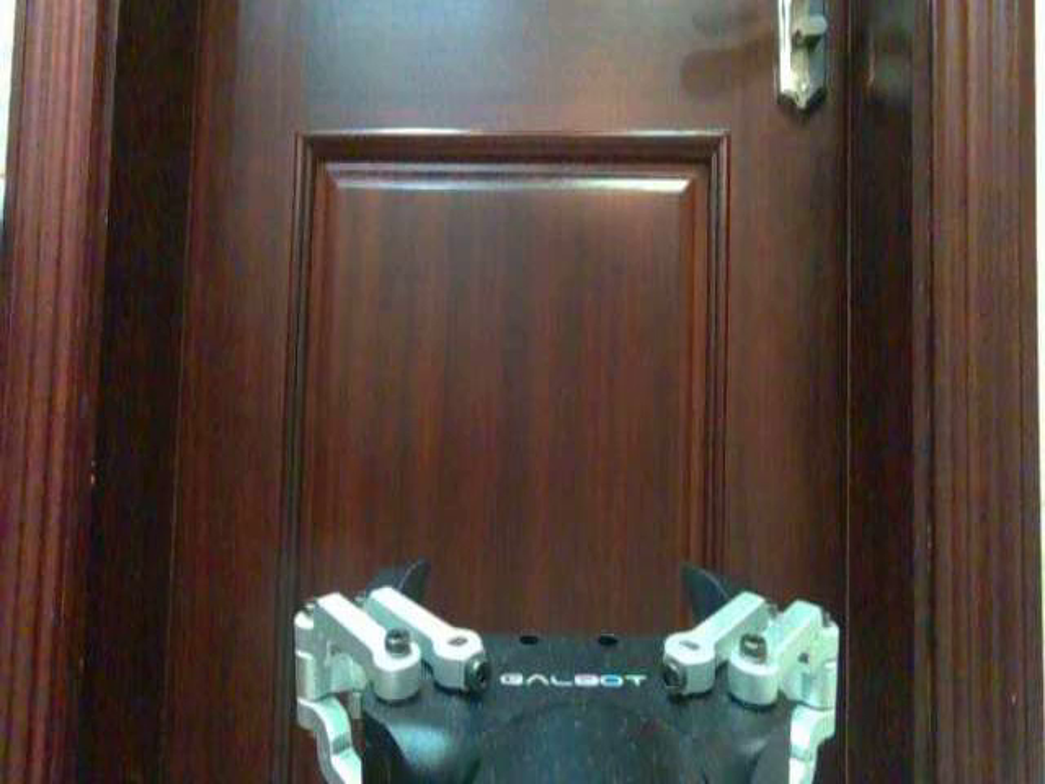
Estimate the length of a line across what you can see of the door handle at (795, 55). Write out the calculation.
Physical size: about 4.4 cm
Edges: (779, 55), (825, 55)
Size in pixels = 825 - 779 = 46 px
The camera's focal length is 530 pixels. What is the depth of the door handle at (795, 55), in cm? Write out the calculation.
Depth = focal length * physical size / size in pixels = 530 * 4.4 / 46 = 50.7 cm
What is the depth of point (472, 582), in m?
0.550
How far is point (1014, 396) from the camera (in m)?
0.394
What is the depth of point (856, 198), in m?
0.511
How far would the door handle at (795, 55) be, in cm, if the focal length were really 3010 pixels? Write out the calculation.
Depth = focal length * physical size / size in pixels = 3010 * 4.4 / 46 = 287.9 cm
